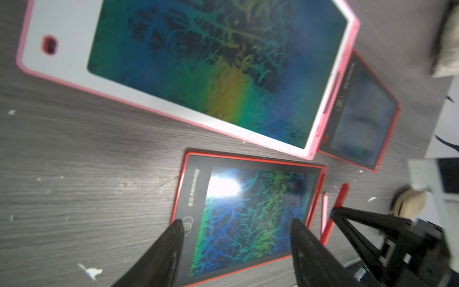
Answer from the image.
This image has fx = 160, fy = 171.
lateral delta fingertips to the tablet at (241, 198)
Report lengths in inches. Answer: 0.4 to the right
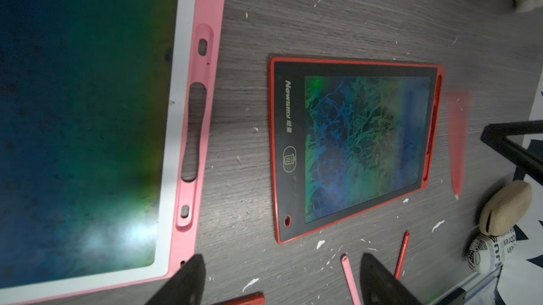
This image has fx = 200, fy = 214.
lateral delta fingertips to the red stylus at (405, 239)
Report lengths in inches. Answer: 7.0 to the right
